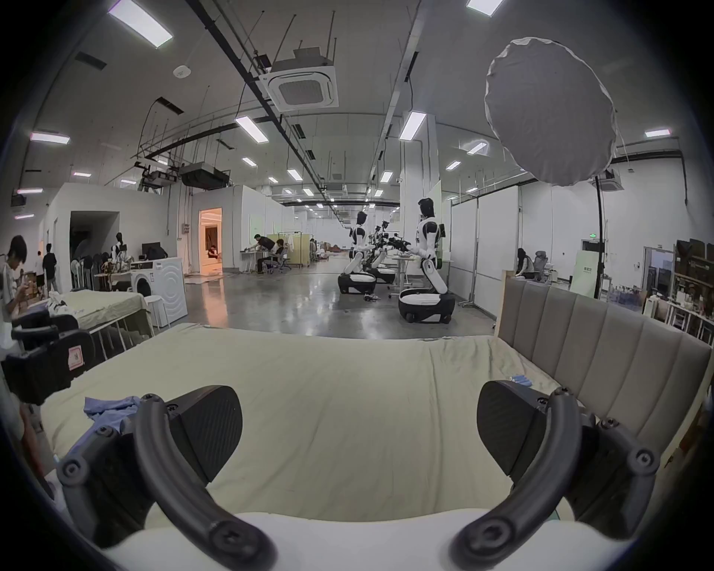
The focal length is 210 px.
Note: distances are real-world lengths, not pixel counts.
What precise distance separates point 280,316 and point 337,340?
6.644 ft

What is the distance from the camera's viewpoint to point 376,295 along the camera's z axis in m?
4.018

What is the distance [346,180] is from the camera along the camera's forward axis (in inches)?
327.63

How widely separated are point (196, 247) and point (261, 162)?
14.005 ft

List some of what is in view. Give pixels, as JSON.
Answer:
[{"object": "round grey diffuser", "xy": [548, 107]}, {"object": "shirt", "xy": [112, 410]}]

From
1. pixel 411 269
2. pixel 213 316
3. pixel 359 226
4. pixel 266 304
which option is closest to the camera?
pixel 213 316

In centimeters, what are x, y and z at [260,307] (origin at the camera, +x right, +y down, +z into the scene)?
(-155.8, 34.3, 318.8)

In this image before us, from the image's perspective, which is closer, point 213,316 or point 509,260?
point 509,260

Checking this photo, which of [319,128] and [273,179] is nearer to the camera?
[319,128]

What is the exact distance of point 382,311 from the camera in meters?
3.093

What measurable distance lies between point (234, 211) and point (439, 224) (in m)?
6.756

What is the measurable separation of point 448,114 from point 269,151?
6677mm

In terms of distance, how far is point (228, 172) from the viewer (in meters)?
6.020

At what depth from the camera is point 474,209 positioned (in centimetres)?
302.3

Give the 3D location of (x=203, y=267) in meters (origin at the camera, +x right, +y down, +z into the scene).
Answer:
(-5.877, -0.724, 6.711)

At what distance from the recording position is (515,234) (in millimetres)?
2057

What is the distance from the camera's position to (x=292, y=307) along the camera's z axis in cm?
320.8

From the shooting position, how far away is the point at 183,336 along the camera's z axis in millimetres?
901
